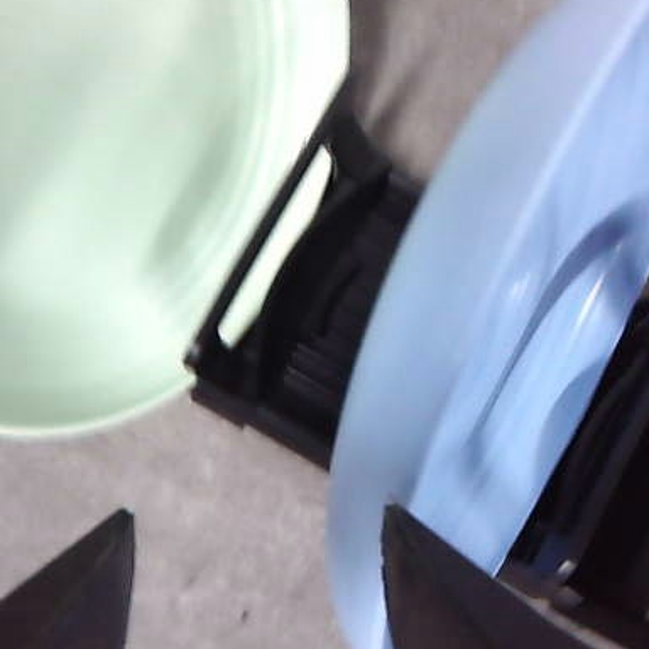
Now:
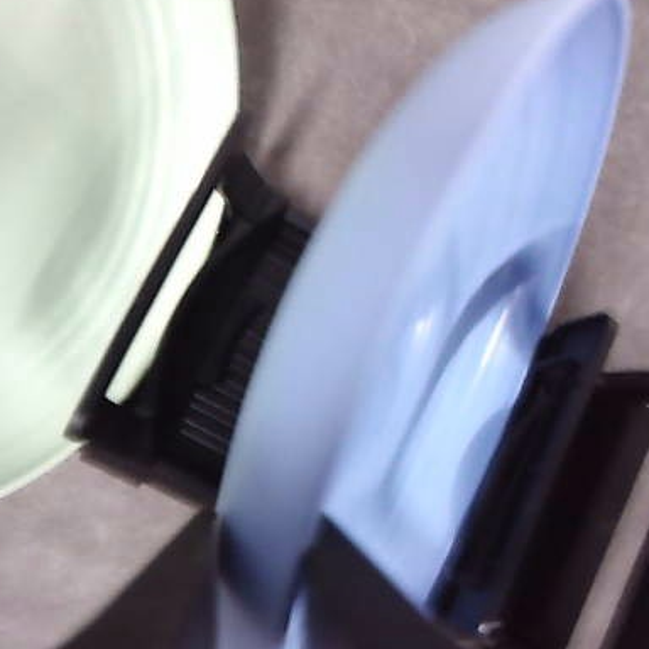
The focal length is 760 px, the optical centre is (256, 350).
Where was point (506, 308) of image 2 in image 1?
[603, 267]
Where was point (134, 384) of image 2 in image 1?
[243, 329]
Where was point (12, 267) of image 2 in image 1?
[139, 218]
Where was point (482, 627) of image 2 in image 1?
[564, 568]
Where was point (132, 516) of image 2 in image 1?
[236, 456]
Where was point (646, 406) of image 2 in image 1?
out of view
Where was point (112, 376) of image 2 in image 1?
[225, 314]
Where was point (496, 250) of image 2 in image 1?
[595, 206]
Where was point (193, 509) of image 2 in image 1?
[291, 454]
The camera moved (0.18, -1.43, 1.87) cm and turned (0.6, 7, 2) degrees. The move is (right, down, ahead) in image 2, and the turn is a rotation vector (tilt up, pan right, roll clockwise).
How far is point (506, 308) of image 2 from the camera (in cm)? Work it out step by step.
Same point in image 1: (603, 267)
Lens distortion: small
Corrected for the turn = (603, 267) rotated by (-0.6, -7, -2) degrees = (493, 269)
Parallax in y = 269 - 308 = -39 px
Pixels from centre = 269 - 350 = -81 px
Depth = (focal length * move down - pixels from centre * move ahead) / parallax = (760 * (-1.43) - (-81) * 1.87) / (-39) = (-1086.8 - (-151.47)) / (-39) = -935.33 / (-39) = 24.0 cm
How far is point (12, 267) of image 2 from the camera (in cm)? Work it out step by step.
Same point in image 1: (139, 218)
Lens distortion: small
Corrected for the turn = (139, 218) rotated by (-0.6, -7, -2) degrees = (37, 229)
Parallax in y = 229 - 267 = -38 px
Pixels from centre = 229 - 350 = -121 px
Depth = (focal length * move down - pixels from centre * move ahead) / parallax = (760 * (-1.43) - (-121) * 1.87) / (-38) = (-1086.8 - (-226.27)) / (-38) = -860.53 / (-38) = 22.6 cm
